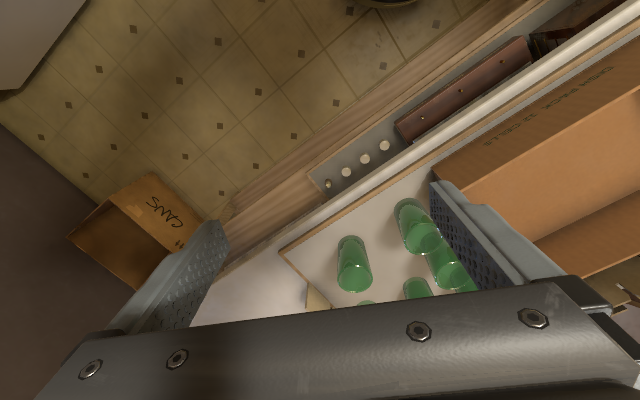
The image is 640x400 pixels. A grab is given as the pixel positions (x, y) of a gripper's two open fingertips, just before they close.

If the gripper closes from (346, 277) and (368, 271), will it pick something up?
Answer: No

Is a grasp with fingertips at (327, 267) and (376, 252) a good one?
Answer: Yes

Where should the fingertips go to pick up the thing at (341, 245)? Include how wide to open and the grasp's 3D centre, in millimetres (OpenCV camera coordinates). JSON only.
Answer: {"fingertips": [[330, 267], [377, 263]], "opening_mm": 71, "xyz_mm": [50, 98, 423]}

